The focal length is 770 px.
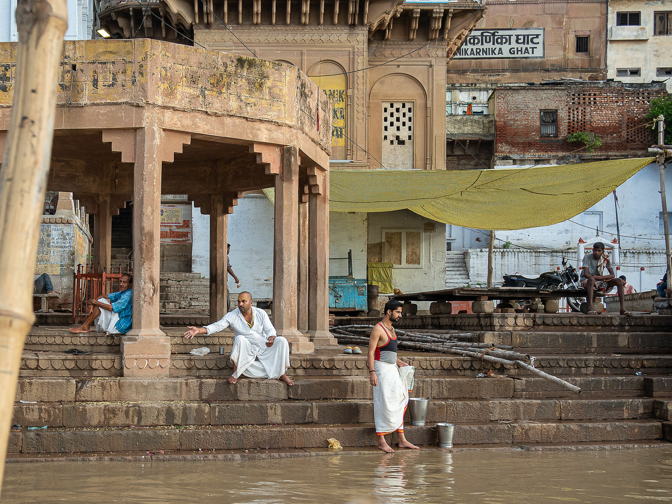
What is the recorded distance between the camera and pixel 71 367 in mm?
8376

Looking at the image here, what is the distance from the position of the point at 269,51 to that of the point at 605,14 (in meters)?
19.5

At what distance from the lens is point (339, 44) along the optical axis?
19.6 metres

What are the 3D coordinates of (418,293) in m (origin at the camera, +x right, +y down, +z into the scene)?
(1.53, 0.77, 14.37)

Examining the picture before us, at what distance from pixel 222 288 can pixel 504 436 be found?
20.8ft

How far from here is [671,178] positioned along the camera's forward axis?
90.3ft

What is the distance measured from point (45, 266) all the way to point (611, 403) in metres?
15.0

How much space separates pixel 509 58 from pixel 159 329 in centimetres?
2712

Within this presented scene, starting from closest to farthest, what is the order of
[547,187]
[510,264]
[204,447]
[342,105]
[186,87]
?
[204,447], [186,87], [547,187], [342,105], [510,264]

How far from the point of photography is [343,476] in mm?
6448

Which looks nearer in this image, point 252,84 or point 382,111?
point 252,84

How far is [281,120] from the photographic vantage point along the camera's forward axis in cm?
971

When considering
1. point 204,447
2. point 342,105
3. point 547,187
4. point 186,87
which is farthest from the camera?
point 342,105

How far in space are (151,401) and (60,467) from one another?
1.47 metres

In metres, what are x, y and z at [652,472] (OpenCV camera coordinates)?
(2.81, 1.96, 6.89)

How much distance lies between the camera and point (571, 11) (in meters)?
32.7

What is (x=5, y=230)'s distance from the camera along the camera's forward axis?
7.16 feet

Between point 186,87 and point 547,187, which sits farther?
point 547,187

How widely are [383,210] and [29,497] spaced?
1159 cm

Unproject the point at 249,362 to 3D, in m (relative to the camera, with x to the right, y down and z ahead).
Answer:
(-0.93, 1.19, 8.25)

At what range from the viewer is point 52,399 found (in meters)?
7.84

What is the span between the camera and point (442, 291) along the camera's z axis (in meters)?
13.5

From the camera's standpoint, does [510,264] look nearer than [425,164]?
No
